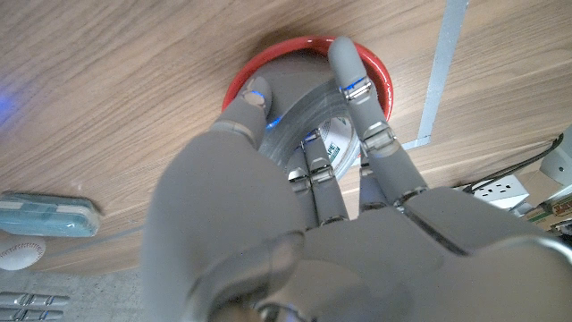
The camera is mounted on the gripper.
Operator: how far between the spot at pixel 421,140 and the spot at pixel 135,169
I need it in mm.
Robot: around 451mm
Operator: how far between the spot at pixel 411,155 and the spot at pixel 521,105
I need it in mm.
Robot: around 139mm
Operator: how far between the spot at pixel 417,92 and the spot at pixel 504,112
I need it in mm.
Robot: around 150mm
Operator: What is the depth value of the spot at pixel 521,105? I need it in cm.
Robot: around 27.0cm
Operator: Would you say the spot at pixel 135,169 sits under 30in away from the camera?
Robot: yes
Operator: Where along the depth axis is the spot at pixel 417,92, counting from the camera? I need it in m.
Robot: around 0.239m
